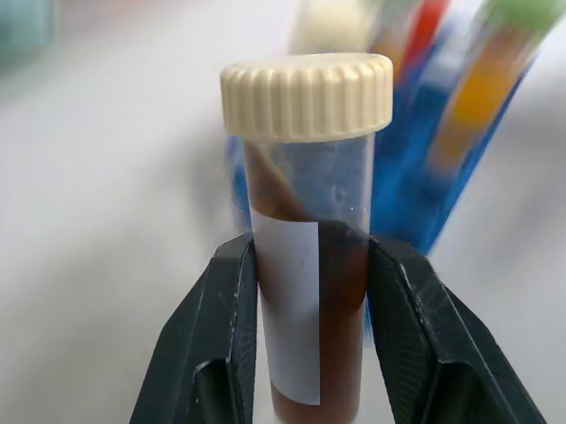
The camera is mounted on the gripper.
**Question:** Is the surface at column 408, row 192 nearer the camera than the surface at column 224, row 309, or is it the reverse? Reply in plain English.
**Answer:** Of the surface at column 408, row 192 and the surface at column 224, row 309, the camera is closer to the surface at column 224, row 309.

**Question:** distance from camera to the pale yellow cap at column 308, row 100? Roughly is fine. Reply in plain English.
**Answer:** The camera is separated from the pale yellow cap at column 308, row 100 by 3 inches.

**Question:** How much distance separates the camera from the surface at column 262, row 160? Roughly is fine. Reply in plain English.
**Answer:** The surface at column 262, row 160 sits 3 inches from the camera.

**Question:** How far away does the surface at column 427, row 266 sit from the point where this was shot? Roughly is fine. Reply in plain English.
**Answer:** The surface at column 427, row 266 sits 3 inches from the camera.

**Question:** Measure how far the pale yellow cap at column 308, row 100 and the surface at column 408, row 192 are from each other. Roughly is fine. Reply in plain English.
**Answer:** As the crow flies, the pale yellow cap at column 308, row 100 to the surface at column 408, row 192 is 6 inches.

**Question:** What's the distance from my viewpoint to the surface at column 324, row 150? Roughly is fine. Reply in plain English.
**Answer:** In camera coordinates, the surface at column 324, row 150 has a depth of 3 inches.

